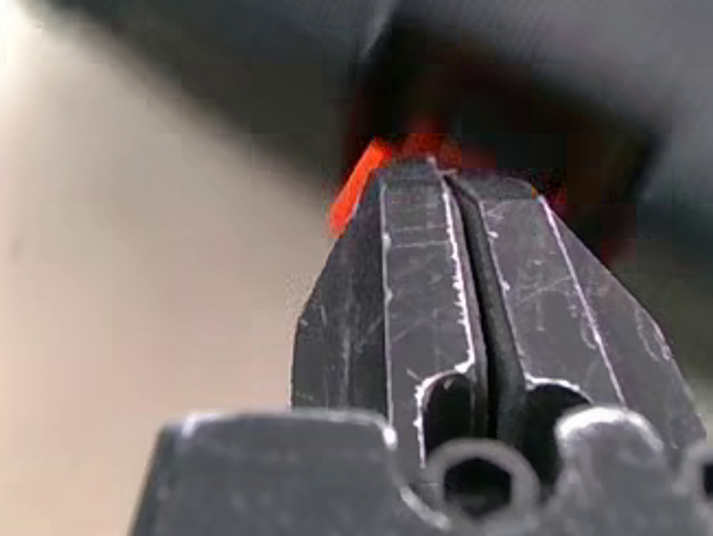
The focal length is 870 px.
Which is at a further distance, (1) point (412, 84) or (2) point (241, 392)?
(2) point (241, 392)

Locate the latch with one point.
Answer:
(353, 193)

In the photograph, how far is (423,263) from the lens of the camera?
0.072m

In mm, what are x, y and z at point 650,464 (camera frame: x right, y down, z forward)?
(17, 11, 52)

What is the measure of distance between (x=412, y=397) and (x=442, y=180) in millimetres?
32

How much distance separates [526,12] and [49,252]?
0.103 meters

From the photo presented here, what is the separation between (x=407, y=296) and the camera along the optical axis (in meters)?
0.069

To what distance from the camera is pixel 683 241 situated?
9.9 cm

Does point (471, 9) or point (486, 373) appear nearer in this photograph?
point (486, 373)

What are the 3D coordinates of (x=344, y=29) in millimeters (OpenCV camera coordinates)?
(-1, -29, 104)

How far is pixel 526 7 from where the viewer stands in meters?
0.098

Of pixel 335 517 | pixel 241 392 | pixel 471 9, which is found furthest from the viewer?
pixel 241 392

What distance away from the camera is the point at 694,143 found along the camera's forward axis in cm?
9.3

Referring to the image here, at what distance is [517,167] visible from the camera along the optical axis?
103 millimetres

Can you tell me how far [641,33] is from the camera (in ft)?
0.316

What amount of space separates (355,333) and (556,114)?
0.149ft

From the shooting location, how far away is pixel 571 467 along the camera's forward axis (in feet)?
0.169
